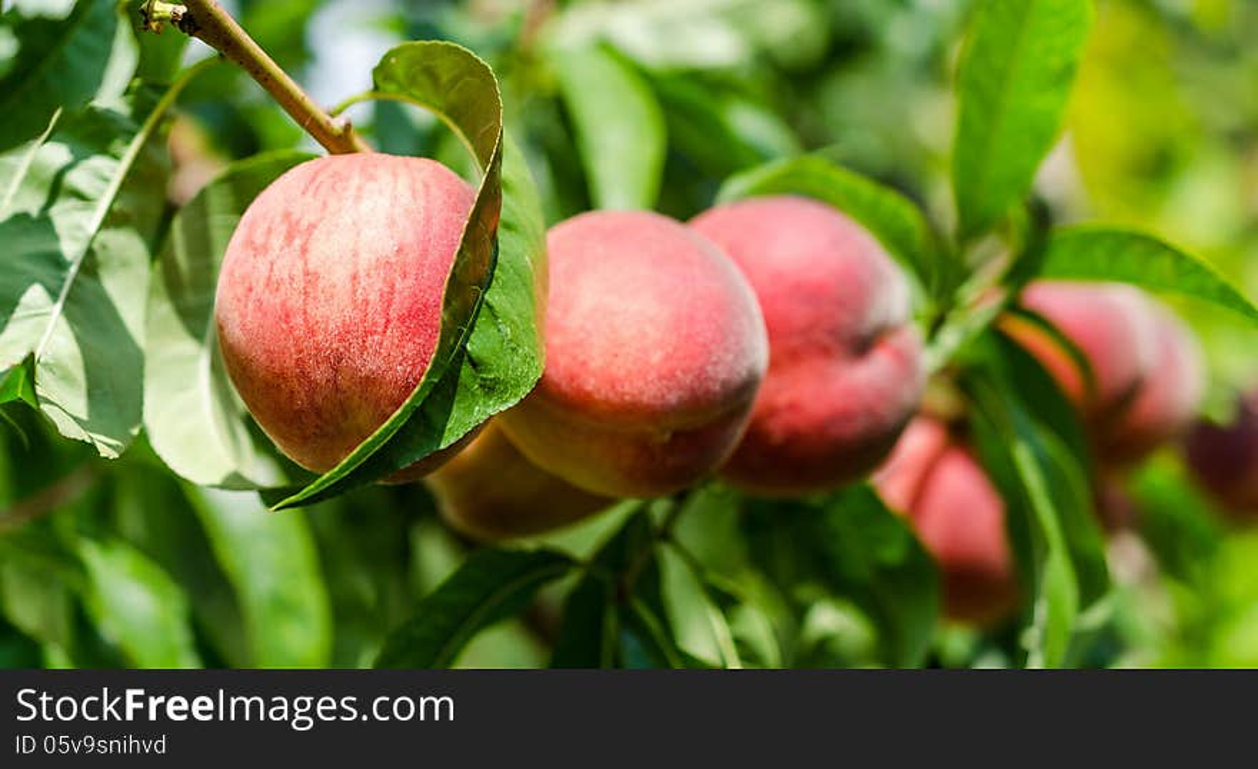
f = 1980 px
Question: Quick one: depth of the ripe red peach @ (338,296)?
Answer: Around 41.6 cm

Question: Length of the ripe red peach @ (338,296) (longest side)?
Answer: Around 6.7 cm

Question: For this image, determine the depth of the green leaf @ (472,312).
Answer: Around 40.8 cm

